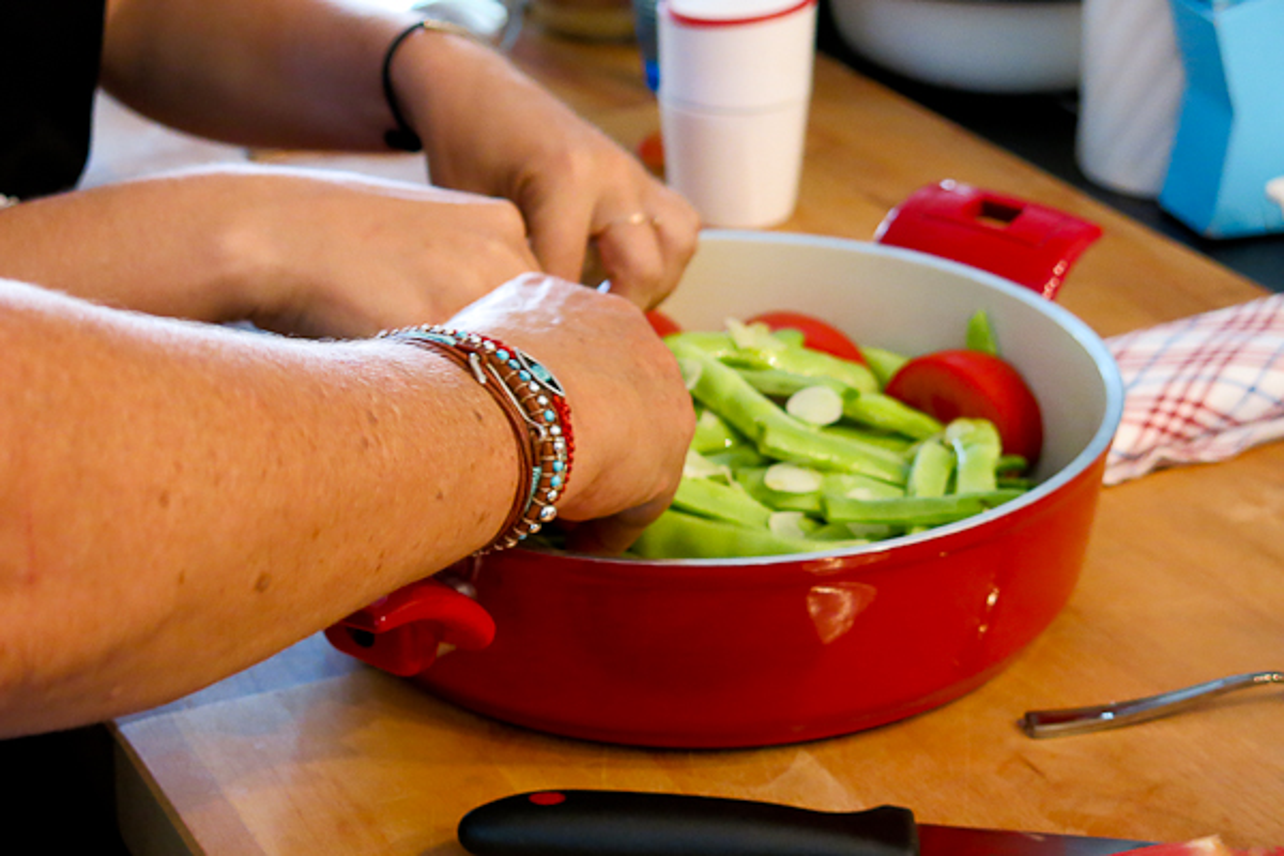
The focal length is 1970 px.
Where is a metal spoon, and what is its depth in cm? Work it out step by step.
Location: (1137, 707)
Opposite edges: (1023, 730), (1282, 677)
Apparent size = sqrt((1282 - 1023)^2 + (730 - 677)^2) = 264 px
True size: about 9.8 cm
Depth = focal length * true size / apparent size = 1970 * 9.8 / 264 = 73.1 cm
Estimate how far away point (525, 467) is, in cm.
63.9
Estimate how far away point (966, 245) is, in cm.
91.0
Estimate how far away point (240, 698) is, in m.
0.768
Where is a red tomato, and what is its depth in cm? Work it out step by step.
Location: (972, 394)
Opposite edges: (902, 367), (1041, 424)
Apparent size = sqrt((1041 - 902)^2 + (424 - 367)^2) = 150 px
True size: about 6.6 cm
Depth = focal length * true size / apparent size = 1970 * 6.6 / 150 = 86.7 cm
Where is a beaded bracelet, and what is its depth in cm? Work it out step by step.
Location: (523, 414)
Opposite edges: (471, 332), (555, 516)
Apparent size = sqrt((555 - 471)^2 + (516 - 332)^2) = 202 px
True size: about 6.6 cm
Depth = focal length * true size / apparent size = 1970 * 6.6 / 202 = 64.4 cm
